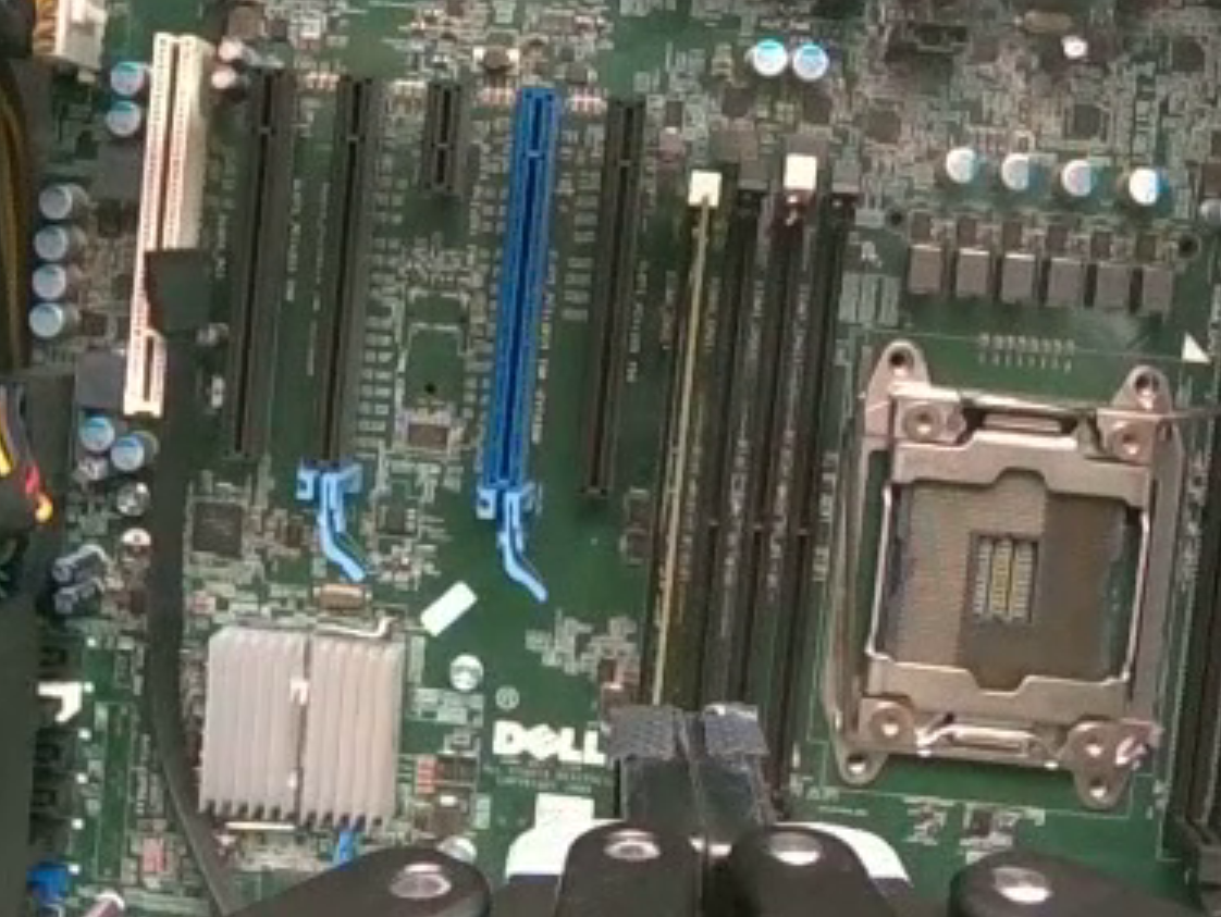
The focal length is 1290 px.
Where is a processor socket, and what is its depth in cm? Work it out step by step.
Location: (1003, 549)
Endpoints: (984, 763), (1019, 399)
Size in pixels = √((1019 - 984)² + (763 - 399)²) = 366 px
True size ≈ 8.4 cm
Depth = focal length · true size / size in pixels = 1290 · 8.4 / 366 = 29.6 cm
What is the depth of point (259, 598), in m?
0.303
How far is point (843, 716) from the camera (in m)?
0.294
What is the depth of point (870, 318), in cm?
29.5
